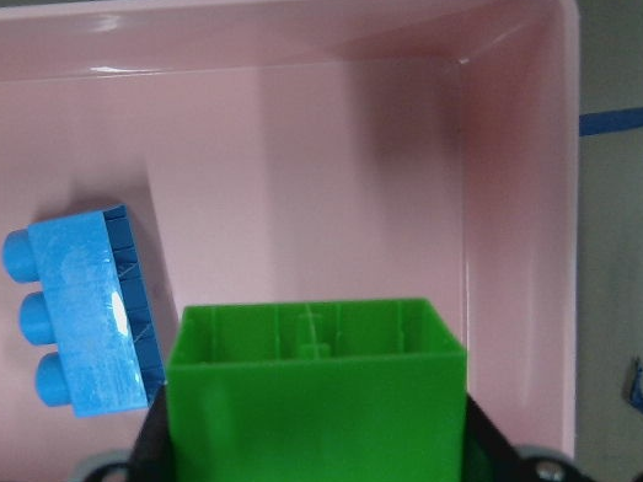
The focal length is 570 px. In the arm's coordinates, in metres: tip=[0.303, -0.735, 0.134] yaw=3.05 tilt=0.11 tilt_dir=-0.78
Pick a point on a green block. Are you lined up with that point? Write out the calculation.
Green block: pixel (326, 399)
Where the gripper would land: (308, 408)
Error right in the picture ≈ 0.004 m
Error up in the picture ≈ 0.019 m
Picture right, in the arm's axes = (cos(yaw), sin(yaw)) = (cos(3.05), sin(3.05)) = (-0.996, 0.091)
Picture up, in the arm's axes = (-sin(yaw), cos(yaw)) = (-0.091, -0.996)
Move = error right × picture right + error up × picture up = 0.004 × (-0.996, 0.091) + 0.019 × (-0.091, -0.996) = (-0.006, -0.019) m
New position = tip + move = (0.303, -0.735) + (-0.006, -0.019) = (0.297, -0.754) m
Distance to move = √((-0.006)² + (-0.019)²) = 0.01992 m
Lined up (within 0.02 m)? 0.01992 < 0.02, so yes
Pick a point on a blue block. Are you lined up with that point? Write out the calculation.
Blue block: pixel (90, 310)
Where the gripper would land: (308, 408)
Error right in the picture ≈ -0.099 m
Error up in the picture ≈ 0.007 m
Picture right, in the arm's axes = (cos(yaw), sin(yaw)) = (cos(3.05), sin(3.05)) = (-0.996, 0.091)
Picture up, in the arm's axes = (-sin(yaw), cos(yaw)) = (-0.091, -0.996)
Move = error right × picture right + error up × picture up = -0.099 × (-0.996, 0.091) + 0.007 × (-0.091, -0.996) = (0.098, -0.016) m
New position = tip + move = (0.303, -0.735) + (0.098, -0.016) = (0.401, -0.751) m
Distance to move = √(0.098² + (-0.016)²) = 0.099 m
Lined up (within 0.02 m)? 0.099 ≥ 0.02, so no
